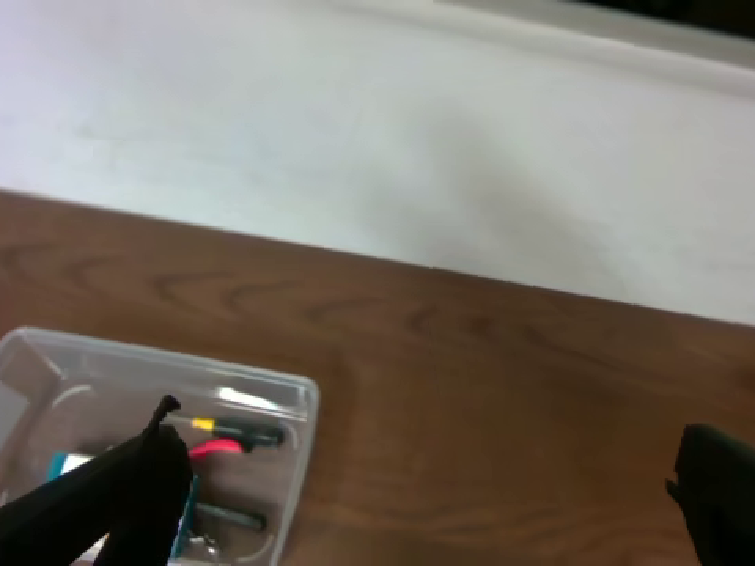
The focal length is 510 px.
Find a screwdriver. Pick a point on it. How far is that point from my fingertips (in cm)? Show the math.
Where the fingertips would meet: pixel (426, 468), depth: about 9.5 cm
Screwdriver: pixel (252, 433), depth: about 56.5 cm
Ahead = object depth - fingertip depth = 56.5 - 9.5 = 47.0 cm
Right of the fingertips: about -19.4 cm
Down from the fingertips: about 13.4 cm
Total distance = sqrt(ahead^2 + right^2 + down^2) = sqrt(47.0^2 + (-19.4)^2 + 13.4^2) = 52.6 cm
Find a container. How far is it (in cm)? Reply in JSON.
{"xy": [63, 392], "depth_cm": 57.4}
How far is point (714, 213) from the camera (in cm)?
58.5
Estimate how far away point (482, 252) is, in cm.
69.9
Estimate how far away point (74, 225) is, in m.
0.70
